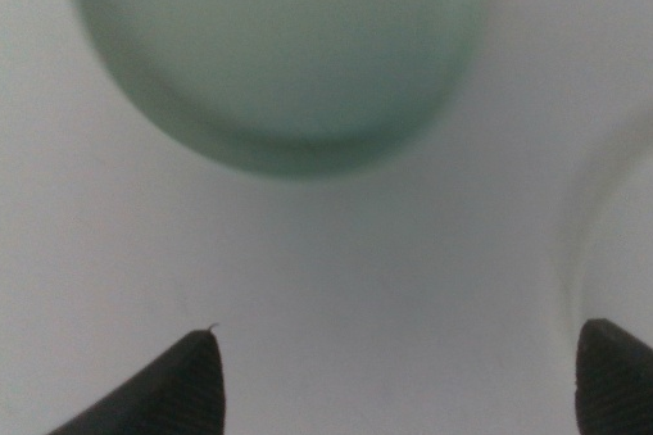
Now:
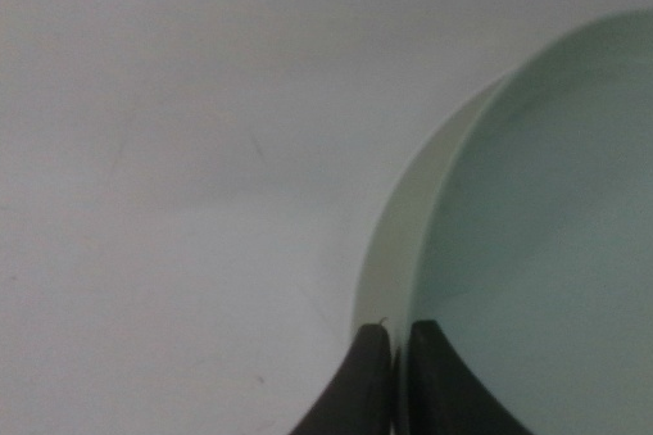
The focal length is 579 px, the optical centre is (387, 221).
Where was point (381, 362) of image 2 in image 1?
on the gripper
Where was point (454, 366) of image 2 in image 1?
on the gripper
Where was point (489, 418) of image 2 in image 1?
on the gripper
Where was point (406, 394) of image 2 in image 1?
on the gripper
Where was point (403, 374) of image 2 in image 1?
on the gripper
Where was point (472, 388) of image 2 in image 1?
on the gripper
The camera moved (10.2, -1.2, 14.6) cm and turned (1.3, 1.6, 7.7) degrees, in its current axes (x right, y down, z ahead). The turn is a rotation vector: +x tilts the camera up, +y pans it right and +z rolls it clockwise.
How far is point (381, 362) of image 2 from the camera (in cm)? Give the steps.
Match in image 1: it moves with the camera, so can't triangulate
Estimated depth ≈ 9.7 cm
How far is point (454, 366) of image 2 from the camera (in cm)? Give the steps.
Match in image 1: it moves with the camera, so can't triangulate
Estimated depth ≈ 9.6 cm
